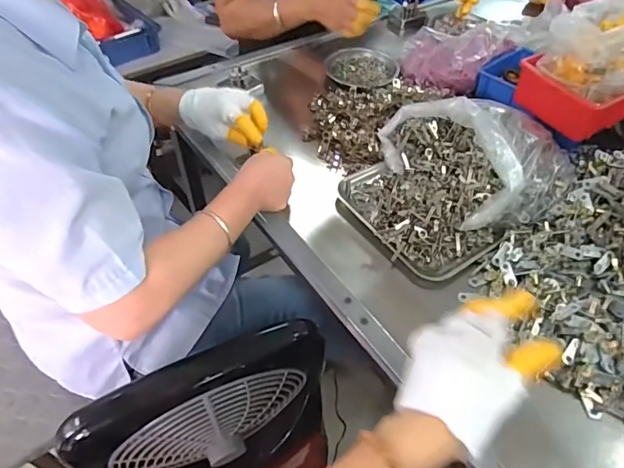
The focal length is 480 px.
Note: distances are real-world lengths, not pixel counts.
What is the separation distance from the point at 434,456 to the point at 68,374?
0.52 metres

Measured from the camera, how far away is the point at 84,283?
41.9cm

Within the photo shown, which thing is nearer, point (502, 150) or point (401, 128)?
point (502, 150)

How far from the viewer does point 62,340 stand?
603 millimetres

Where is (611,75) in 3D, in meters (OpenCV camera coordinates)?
(0.402, -0.212, 0.620)

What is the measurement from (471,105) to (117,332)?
1.616ft

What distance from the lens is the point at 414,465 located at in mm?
314

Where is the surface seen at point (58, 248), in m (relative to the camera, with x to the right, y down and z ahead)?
(-0.205, 0.012, 0.396)

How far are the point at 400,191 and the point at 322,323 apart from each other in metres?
0.26

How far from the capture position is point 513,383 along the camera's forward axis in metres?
0.34

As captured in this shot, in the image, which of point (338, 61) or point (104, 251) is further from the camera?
point (338, 61)

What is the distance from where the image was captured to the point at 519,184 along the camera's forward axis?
552 mm

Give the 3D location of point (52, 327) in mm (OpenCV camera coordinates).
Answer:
(-312, 113, 589)

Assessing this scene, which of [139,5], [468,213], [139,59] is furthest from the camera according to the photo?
[139,5]

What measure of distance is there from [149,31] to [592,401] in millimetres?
1541

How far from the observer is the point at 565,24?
61.1 centimetres

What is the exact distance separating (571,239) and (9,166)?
583 mm

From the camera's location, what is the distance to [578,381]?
17.93 inches

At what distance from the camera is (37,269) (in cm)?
40.2

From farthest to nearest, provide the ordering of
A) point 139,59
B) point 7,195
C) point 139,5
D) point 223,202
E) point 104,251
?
point 139,5 > point 139,59 > point 223,202 > point 104,251 > point 7,195

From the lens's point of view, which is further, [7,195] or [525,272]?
[525,272]

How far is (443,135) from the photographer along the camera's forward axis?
27.38 inches

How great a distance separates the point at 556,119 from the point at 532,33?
0.725ft
